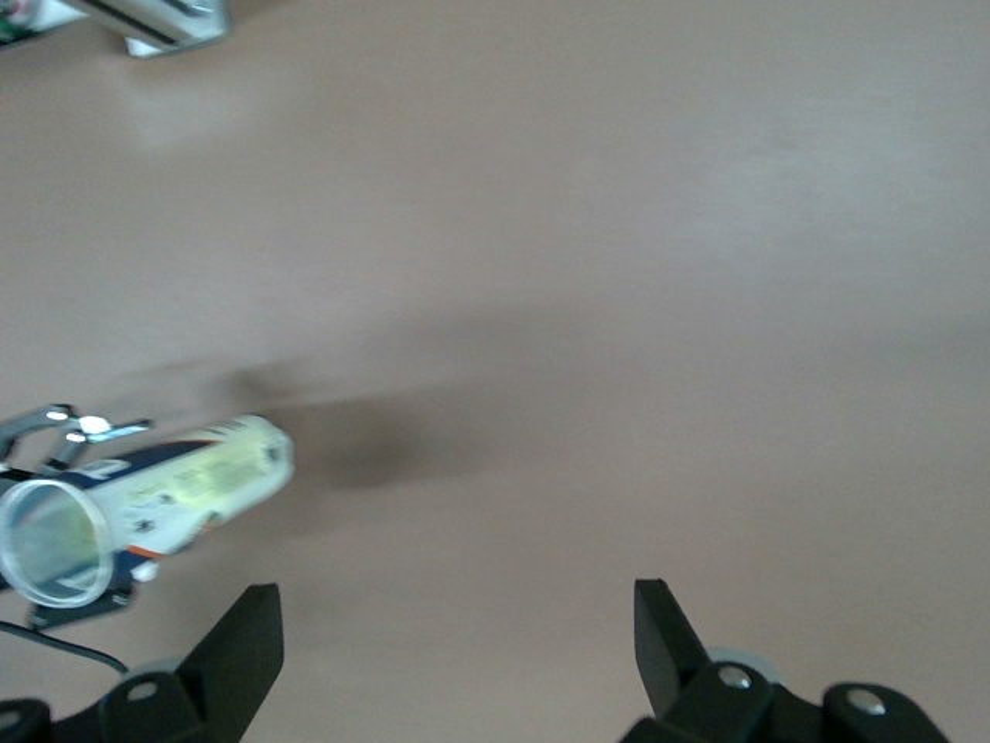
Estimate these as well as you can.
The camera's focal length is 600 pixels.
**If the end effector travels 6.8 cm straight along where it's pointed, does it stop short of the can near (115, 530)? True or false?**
true

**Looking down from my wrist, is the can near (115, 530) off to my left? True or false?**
true

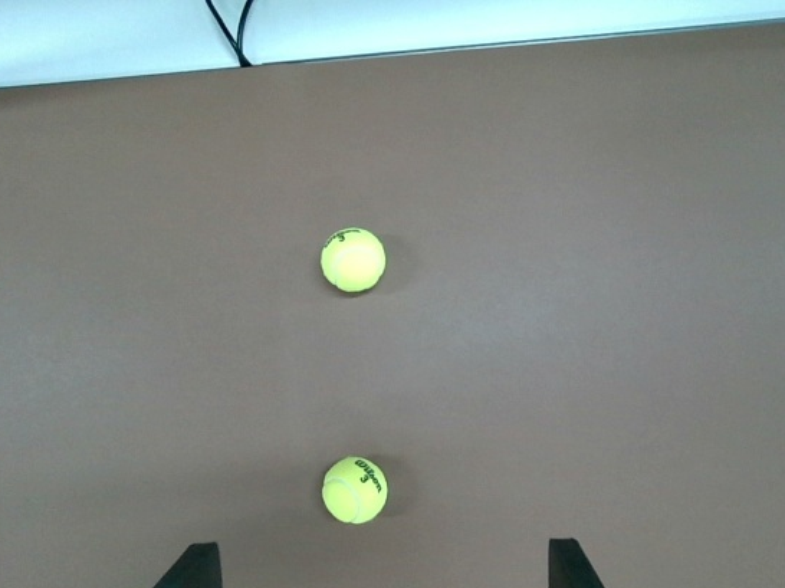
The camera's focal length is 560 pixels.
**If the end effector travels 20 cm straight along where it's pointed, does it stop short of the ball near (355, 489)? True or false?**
true

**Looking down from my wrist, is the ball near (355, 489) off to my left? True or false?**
true

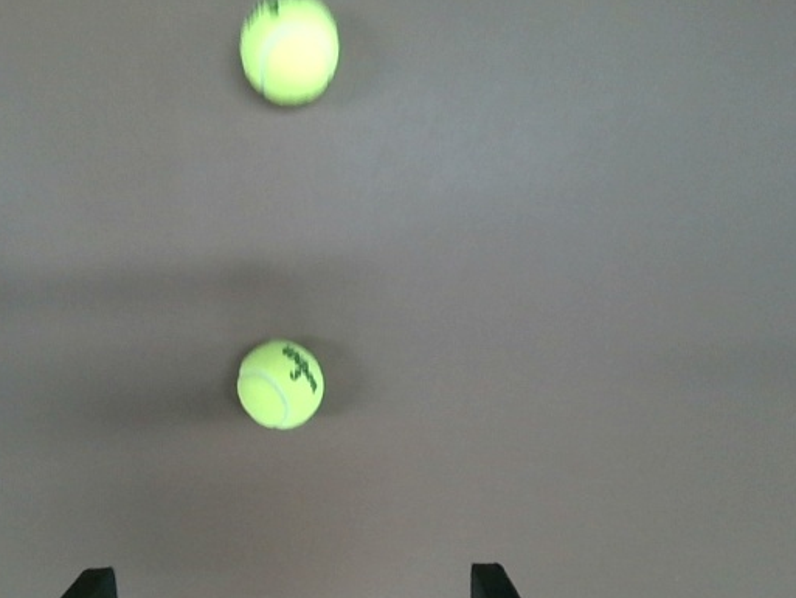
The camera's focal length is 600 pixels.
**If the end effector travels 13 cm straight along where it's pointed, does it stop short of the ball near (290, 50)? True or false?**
true

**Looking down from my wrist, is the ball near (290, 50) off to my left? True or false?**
true

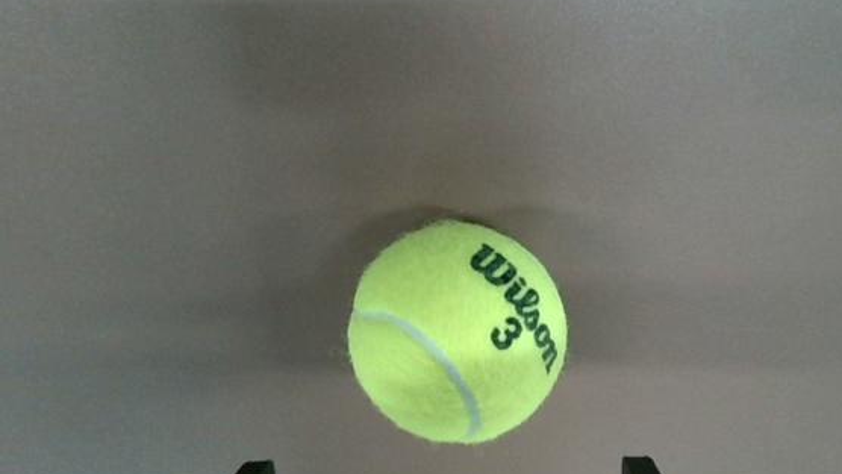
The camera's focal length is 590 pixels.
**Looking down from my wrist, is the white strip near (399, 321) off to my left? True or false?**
true

